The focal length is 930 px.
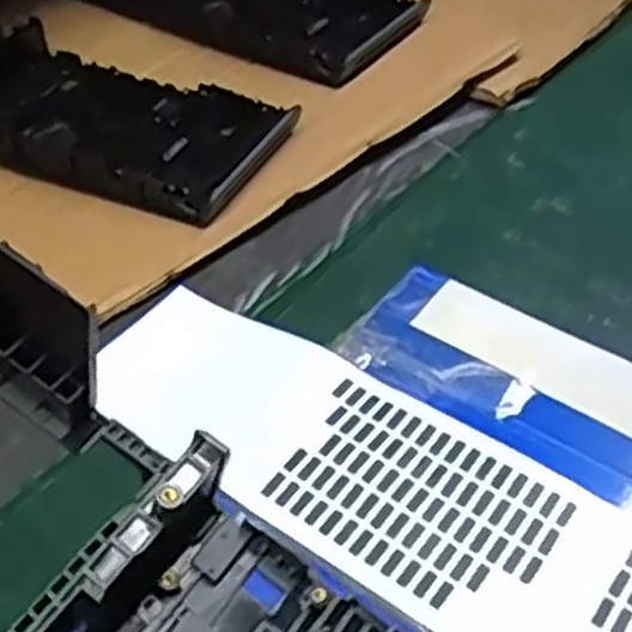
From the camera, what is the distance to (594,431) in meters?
0.297

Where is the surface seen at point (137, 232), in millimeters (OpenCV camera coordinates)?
(-69, -32, 356)

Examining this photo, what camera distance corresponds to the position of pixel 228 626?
0.480 feet

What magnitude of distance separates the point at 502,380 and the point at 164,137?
0.568 ft

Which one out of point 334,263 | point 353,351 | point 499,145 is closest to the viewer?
point 353,351

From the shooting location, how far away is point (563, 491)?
274mm

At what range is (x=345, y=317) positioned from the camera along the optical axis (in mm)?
332

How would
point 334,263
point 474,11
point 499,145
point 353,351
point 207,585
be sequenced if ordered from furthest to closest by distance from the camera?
point 474,11 → point 499,145 → point 334,263 → point 353,351 → point 207,585

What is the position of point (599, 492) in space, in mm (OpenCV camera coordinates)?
(82, 51, 277)

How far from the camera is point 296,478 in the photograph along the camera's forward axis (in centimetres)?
27.3

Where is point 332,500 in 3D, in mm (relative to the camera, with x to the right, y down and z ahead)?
(5, 53, 269)

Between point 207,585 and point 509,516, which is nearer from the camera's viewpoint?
point 207,585

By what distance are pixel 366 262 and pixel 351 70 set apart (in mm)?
110

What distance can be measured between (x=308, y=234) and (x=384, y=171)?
0.054m

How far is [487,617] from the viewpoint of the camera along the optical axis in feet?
0.812

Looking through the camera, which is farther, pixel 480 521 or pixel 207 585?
pixel 480 521

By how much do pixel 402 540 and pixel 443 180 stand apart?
0.180m

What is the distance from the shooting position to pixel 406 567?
0.839 ft

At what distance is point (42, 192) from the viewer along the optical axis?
376 mm

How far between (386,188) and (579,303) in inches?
3.68

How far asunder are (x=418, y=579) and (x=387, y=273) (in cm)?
13.1

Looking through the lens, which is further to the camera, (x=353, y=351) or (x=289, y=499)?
(x=353, y=351)

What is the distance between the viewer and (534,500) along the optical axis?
0.896 feet
